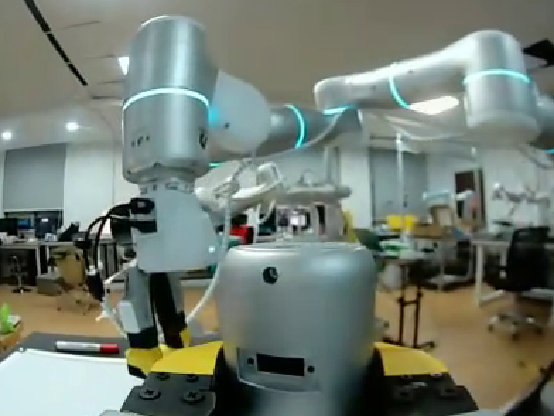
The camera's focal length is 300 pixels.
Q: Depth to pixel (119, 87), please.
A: Approximately 3072mm
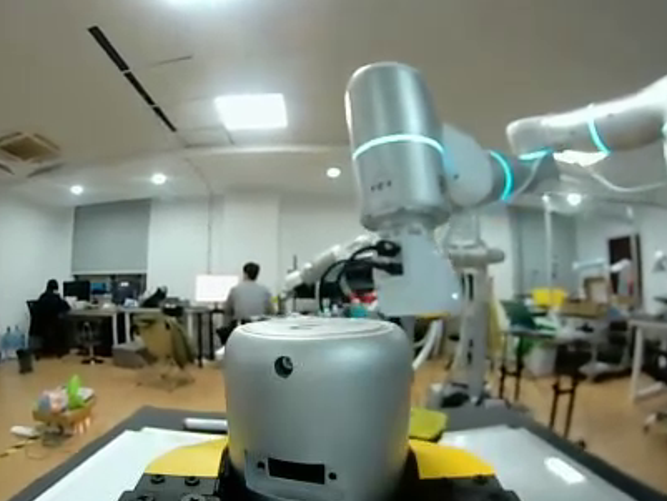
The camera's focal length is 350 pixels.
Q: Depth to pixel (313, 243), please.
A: Approximately 4843mm
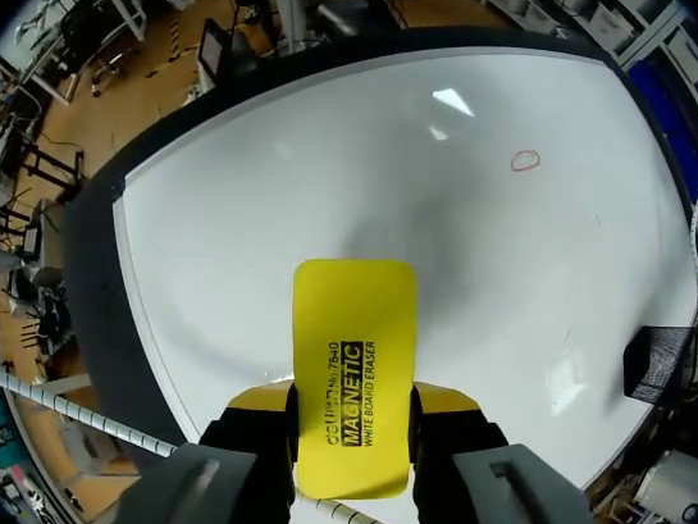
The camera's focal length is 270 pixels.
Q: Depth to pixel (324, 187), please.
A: Approximately 194mm
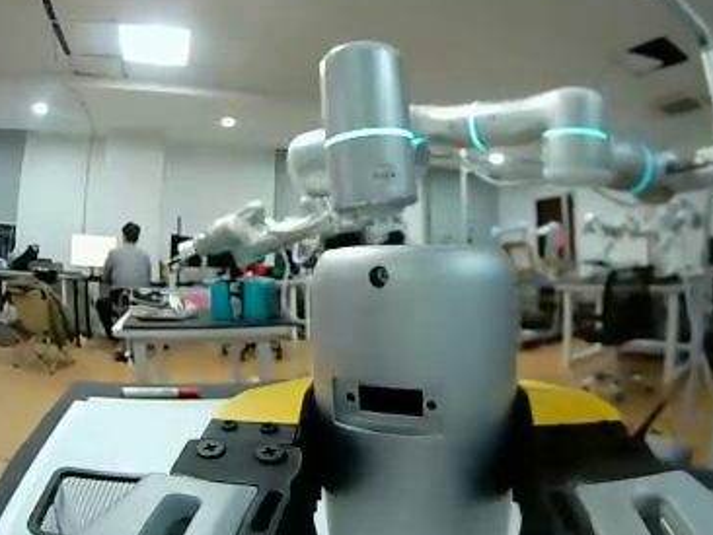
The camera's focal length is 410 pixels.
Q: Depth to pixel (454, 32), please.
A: Approximately 2598mm
